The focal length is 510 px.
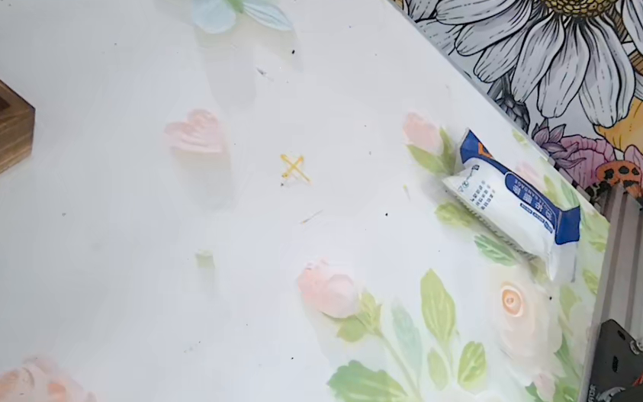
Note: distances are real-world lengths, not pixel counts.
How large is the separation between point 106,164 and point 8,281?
7.8 cm

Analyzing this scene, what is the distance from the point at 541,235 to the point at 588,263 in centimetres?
10.5

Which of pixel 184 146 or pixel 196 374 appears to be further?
pixel 184 146

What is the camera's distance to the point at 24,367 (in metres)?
0.27

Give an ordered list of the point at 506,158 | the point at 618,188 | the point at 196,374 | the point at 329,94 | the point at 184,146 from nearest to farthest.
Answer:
the point at 196,374, the point at 184,146, the point at 329,94, the point at 506,158, the point at 618,188

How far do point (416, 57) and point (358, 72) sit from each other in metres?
0.09

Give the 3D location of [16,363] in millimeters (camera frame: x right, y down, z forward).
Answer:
(-130, 68, 265)

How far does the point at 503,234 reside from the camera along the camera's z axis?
41.9 centimetres

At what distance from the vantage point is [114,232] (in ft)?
1.02

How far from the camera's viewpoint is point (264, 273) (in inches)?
13.09

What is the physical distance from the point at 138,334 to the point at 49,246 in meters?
0.06

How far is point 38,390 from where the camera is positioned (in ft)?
0.86

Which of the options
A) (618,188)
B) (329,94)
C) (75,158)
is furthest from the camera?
(618,188)

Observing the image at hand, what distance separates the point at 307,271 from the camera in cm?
34.5

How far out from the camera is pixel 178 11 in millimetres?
413

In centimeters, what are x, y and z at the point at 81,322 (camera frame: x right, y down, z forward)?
(-11.2, 5.5, 28.3)

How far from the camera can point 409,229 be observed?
15.75 inches

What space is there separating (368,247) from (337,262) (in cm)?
3.0

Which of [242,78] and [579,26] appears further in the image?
[579,26]

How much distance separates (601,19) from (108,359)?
0.52 meters

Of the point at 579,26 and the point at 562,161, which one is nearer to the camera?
the point at 579,26

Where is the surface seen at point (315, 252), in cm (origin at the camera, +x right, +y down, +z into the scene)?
(-0.1, 3.3, 35.5)

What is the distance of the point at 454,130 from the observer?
486mm
